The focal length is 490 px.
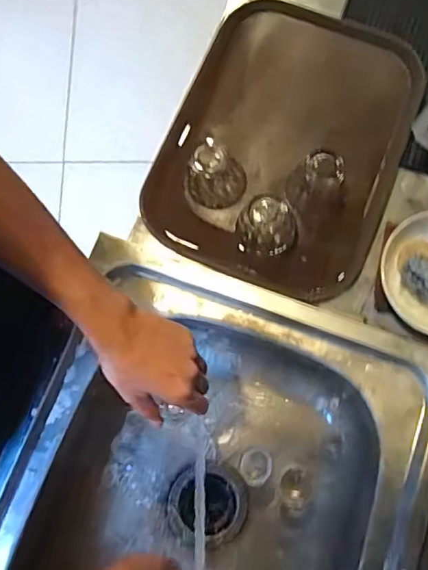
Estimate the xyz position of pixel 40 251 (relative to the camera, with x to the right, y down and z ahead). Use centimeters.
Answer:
(-14.5, -3.1, 43.5)

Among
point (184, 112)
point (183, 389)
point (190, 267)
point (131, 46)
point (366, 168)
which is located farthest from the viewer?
point (131, 46)

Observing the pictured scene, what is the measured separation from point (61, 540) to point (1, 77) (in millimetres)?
1748

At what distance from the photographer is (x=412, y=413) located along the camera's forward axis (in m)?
0.588

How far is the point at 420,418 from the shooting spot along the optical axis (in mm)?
579

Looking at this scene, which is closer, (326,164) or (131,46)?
(326,164)

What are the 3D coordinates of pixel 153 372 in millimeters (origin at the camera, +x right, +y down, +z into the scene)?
(-55, 80, 478)

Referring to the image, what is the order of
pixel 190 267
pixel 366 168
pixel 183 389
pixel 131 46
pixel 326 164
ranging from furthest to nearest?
pixel 131 46 → pixel 366 168 → pixel 190 267 → pixel 326 164 → pixel 183 389

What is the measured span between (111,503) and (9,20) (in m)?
1.761

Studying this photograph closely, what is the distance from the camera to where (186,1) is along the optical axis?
162.8 cm

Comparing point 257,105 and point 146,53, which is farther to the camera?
point 146,53

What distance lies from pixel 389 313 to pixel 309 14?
1.485 ft

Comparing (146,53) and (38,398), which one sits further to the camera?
(146,53)

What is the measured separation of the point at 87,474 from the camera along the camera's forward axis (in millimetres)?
756

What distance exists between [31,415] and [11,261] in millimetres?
248

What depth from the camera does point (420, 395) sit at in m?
0.592

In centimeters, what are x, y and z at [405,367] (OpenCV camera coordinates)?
(23.9, 10.1, 59.6)

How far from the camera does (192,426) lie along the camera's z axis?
0.724 m

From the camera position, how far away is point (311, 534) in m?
0.699

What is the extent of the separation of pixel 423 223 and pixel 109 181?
113.6 centimetres

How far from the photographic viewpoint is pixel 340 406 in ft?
2.254

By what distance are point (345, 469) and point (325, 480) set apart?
0.034m

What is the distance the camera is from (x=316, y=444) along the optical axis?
714mm
